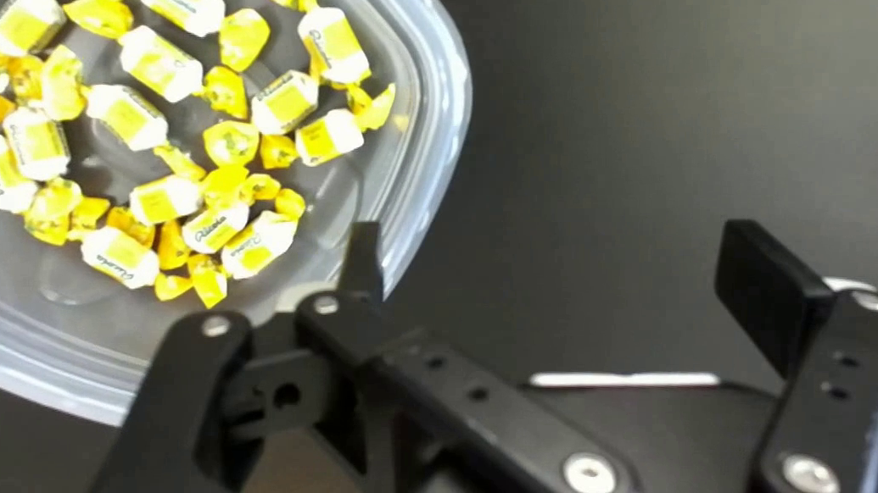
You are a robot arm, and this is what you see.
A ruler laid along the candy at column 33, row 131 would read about 1.0 in.
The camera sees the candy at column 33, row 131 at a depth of 8.3 in.
